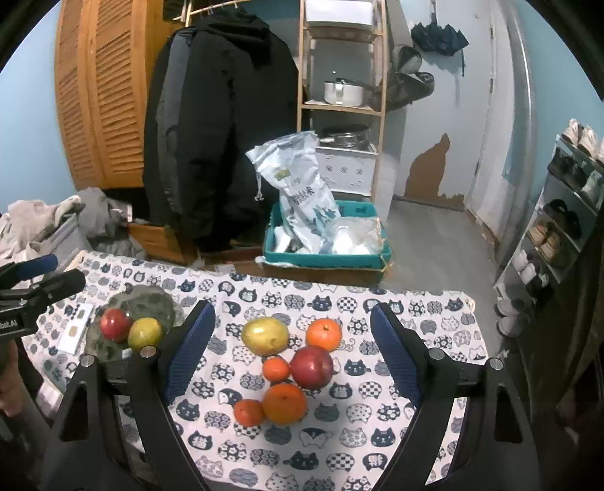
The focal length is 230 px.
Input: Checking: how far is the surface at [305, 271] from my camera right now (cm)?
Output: approx. 63.8 cm
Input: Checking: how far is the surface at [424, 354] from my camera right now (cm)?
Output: approx. 7.0 cm
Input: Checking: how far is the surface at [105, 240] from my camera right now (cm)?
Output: approx. 81.5 cm
